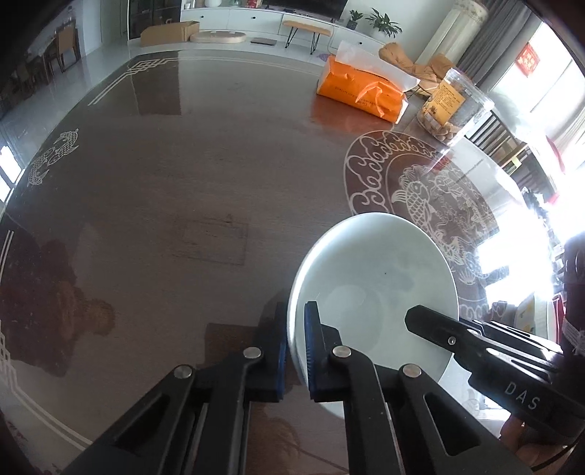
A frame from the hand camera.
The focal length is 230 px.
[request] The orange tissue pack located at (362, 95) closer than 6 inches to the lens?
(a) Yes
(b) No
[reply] b
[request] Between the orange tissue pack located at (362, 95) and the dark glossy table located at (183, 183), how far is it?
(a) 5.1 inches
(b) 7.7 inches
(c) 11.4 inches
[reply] c
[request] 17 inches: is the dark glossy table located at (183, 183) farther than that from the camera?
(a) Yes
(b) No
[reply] b
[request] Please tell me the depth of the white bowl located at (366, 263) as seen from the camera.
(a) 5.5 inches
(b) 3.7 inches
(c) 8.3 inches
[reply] a
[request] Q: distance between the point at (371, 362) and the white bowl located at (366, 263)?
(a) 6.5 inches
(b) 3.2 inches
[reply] b
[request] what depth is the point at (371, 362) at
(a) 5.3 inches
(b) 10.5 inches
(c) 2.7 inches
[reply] c
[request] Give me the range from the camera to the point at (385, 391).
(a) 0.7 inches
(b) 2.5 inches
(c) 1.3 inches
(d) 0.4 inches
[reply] b
